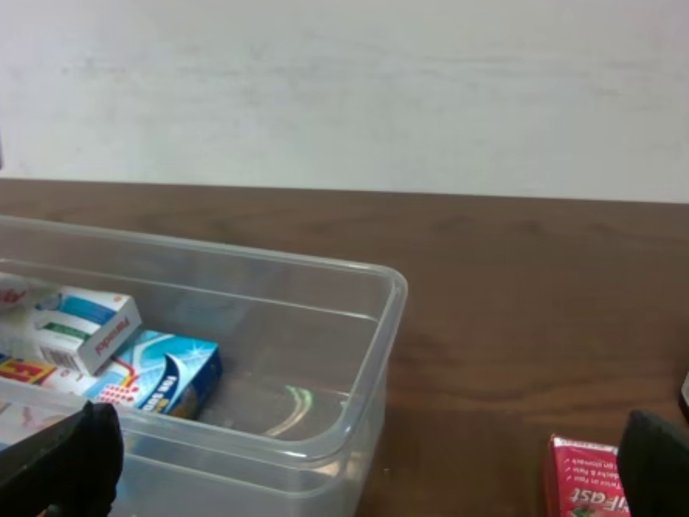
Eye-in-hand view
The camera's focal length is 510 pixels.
### Estimate the camera's range to the surface at column 652, row 395. In inches, please. A rough figure will do. Answer in a sentence.
It's about 13 inches away.

### Find the distance between the surface at column 502, row 398 and the camera. In inches, please. A rough figure will do. Tell me briefly.
Roughly 13 inches.

### Which is farther from the spot the photo was taken from, the surface at column 618, row 272 or the surface at column 233, row 398? Answer in a sentence.
The surface at column 618, row 272 is further away.

